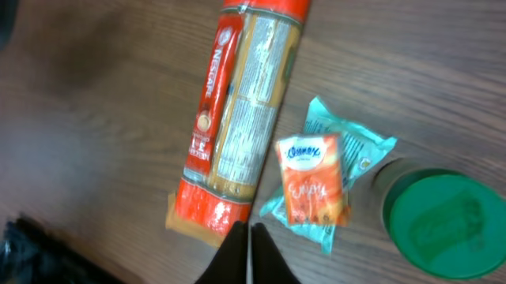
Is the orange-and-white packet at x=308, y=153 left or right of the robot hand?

It's right for the orange-and-white packet at x=308, y=153.

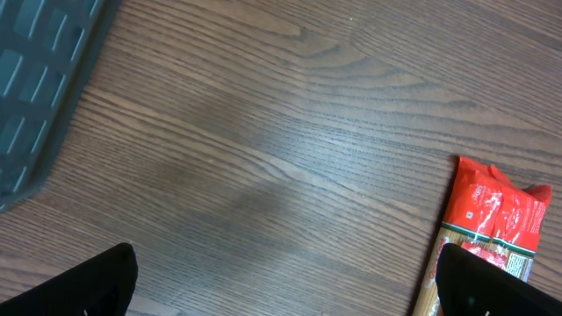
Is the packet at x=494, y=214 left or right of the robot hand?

It's right for the packet at x=494, y=214.

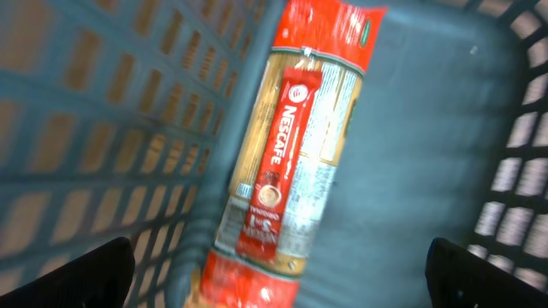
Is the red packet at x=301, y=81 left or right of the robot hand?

It's right for the red packet at x=301, y=81.

